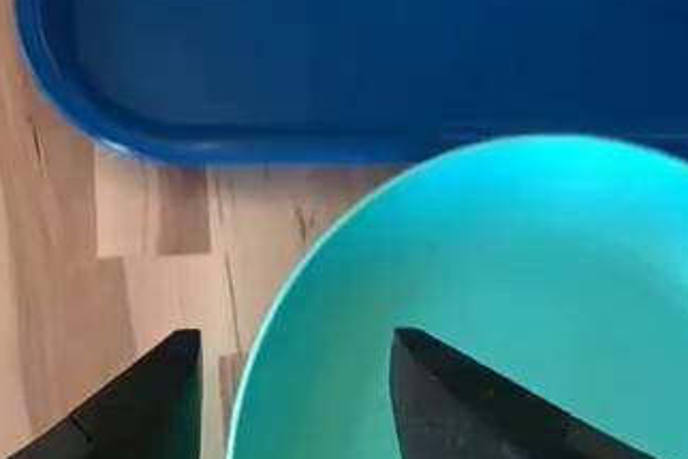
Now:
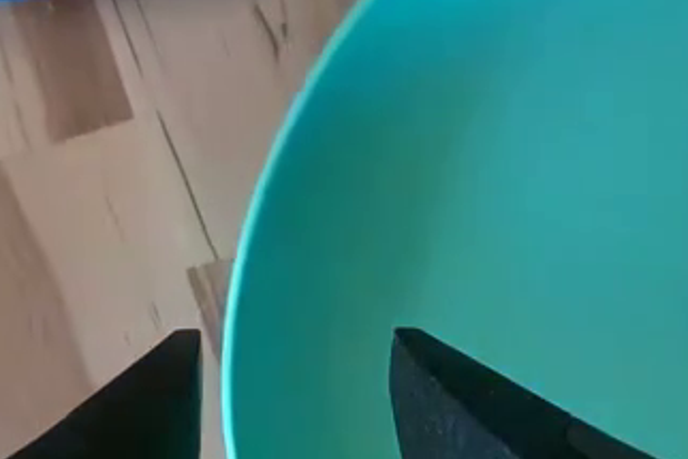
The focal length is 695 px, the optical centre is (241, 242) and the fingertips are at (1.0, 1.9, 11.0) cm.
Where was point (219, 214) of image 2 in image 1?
[247, 325]
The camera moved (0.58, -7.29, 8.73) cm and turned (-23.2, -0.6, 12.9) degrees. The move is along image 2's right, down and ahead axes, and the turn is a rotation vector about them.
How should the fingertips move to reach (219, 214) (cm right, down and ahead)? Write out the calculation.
Match in image 1: (247, 325)
Lens distortion: small
Without the rotation = (247, 325) rotated by (23.2, 0.6, -12.9) degrees = (241, 36)
Shift in y = 36 - 214 = -178 px
Pixels from centre = 36 - 242 = -206 px
Depth = (focal length * move down - pixels from centre * move ahead) / shift = (695 * (-7.29) - (-206) * 8.73) / (-178) = (-5066.55 - (-1798.38)) / (-178) = -3268.17 / (-178) = 18.4 cm
Right of the camera = (x - centre x) * depth / focal length = (219 - 241) * 18.4 / 695 = -0.6 cm
Down from the camera = (y - centre y) * depth / focal length = (214 - 242) * 18.4 / 695 = -0.7 cm
Offset = (right, down, depth) - fingertips = (-0.6, -0.7, 18.4) - (1.0, 1.9, 11.0) = (-1.6, -2.6, 7.4) cm
Is that point where the fingertips would close? no
